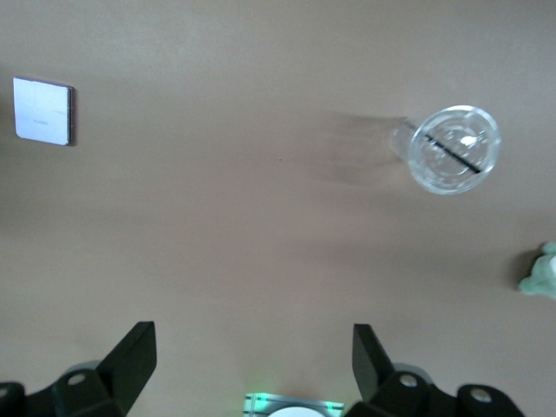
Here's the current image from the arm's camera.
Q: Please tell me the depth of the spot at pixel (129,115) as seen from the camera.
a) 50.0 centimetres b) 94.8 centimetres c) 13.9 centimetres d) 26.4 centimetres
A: a) 50.0 centimetres
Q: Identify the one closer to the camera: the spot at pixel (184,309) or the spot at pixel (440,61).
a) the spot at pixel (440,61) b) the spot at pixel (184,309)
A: a) the spot at pixel (440,61)
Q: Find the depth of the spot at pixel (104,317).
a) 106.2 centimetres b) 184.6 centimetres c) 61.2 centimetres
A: c) 61.2 centimetres
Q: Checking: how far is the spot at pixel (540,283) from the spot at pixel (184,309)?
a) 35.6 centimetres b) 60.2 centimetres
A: b) 60.2 centimetres
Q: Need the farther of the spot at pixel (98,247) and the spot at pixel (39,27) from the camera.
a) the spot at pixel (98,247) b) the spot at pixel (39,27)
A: a) the spot at pixel (98,247)
